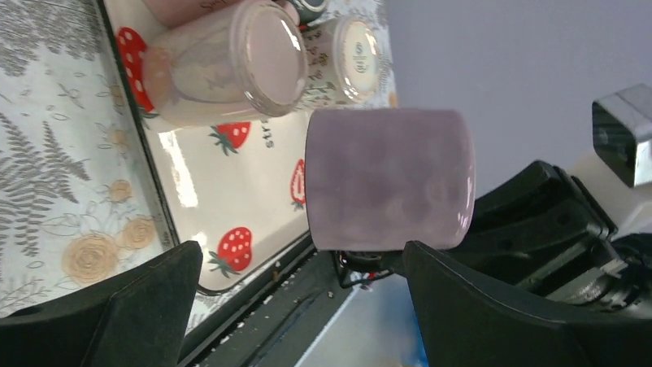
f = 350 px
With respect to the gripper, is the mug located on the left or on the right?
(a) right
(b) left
(a) right
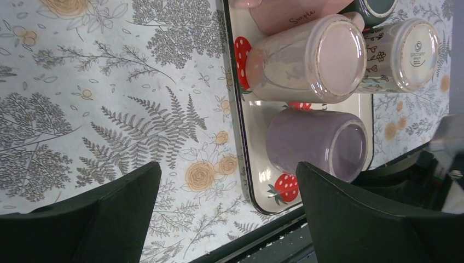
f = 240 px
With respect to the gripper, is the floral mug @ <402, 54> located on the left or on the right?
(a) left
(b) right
(b) right
